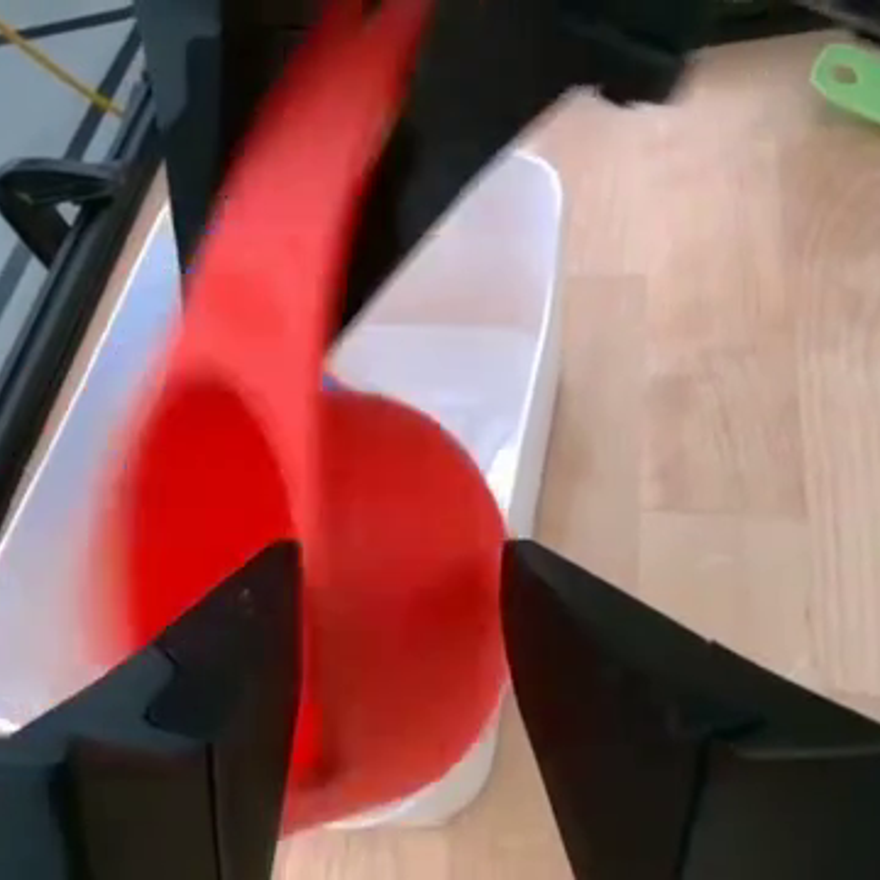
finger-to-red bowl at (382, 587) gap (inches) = 0.3
